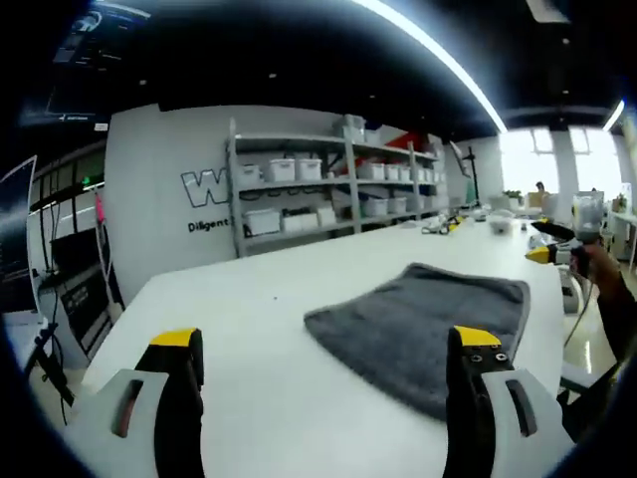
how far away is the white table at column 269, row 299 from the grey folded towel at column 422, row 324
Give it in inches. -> 14.3
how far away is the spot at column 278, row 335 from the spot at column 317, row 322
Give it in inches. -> 2.9
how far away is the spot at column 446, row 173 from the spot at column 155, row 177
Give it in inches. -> 252.9
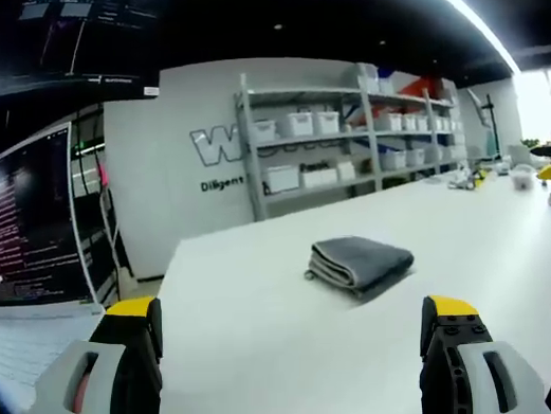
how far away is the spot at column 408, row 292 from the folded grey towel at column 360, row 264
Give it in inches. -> 4.5
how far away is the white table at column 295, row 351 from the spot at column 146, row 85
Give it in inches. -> 18.8
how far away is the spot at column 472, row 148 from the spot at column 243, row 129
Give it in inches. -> 217.7
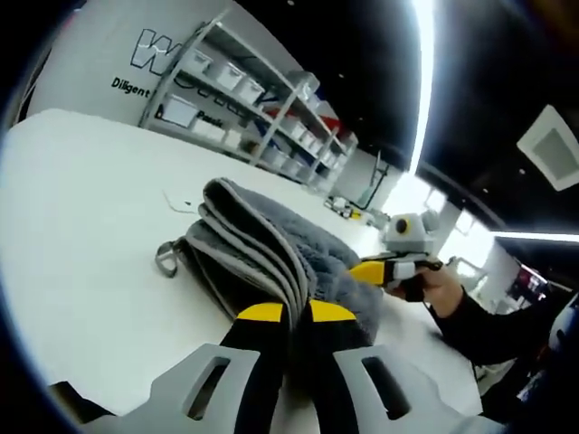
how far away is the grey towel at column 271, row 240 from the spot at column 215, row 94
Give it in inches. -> 105.8
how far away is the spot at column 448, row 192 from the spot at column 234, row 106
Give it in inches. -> 242.4
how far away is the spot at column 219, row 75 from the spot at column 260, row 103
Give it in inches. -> 50.4
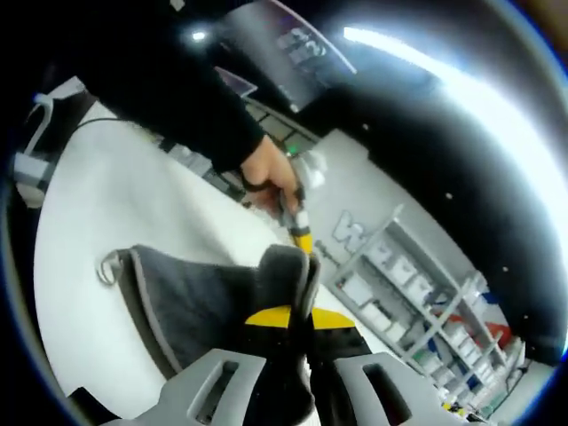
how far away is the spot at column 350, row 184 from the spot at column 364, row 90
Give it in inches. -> 59.1
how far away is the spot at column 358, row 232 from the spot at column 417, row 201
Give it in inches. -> 45.9
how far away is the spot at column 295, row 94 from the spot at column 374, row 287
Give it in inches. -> 104.3
